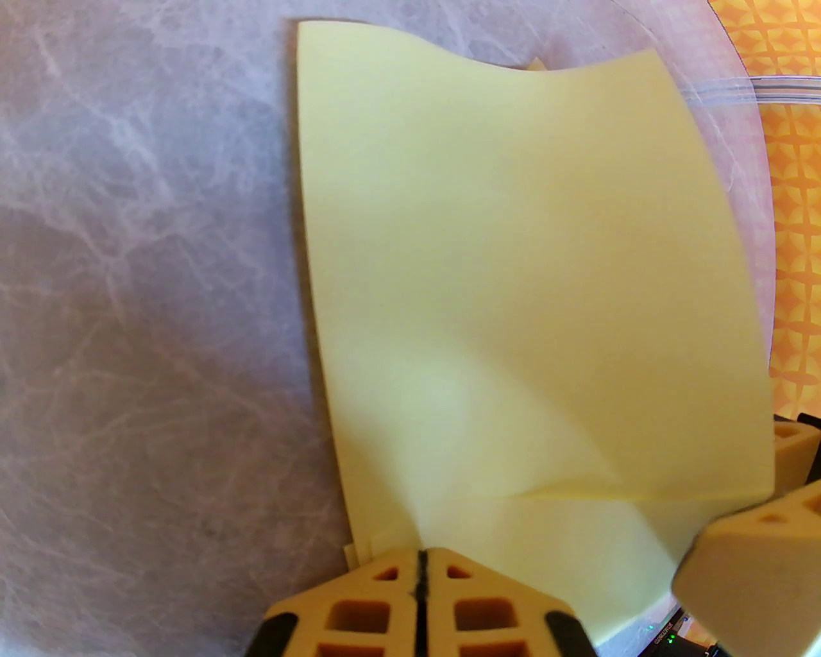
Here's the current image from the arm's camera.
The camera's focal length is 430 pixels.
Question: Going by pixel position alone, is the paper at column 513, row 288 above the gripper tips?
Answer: yes

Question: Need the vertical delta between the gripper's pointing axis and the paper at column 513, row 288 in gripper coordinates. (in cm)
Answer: up by 5.2

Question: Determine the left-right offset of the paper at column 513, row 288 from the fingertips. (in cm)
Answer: right by 2.9

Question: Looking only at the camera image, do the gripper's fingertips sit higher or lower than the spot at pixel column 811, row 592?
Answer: higher

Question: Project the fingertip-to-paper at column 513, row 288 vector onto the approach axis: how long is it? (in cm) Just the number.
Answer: 2.4

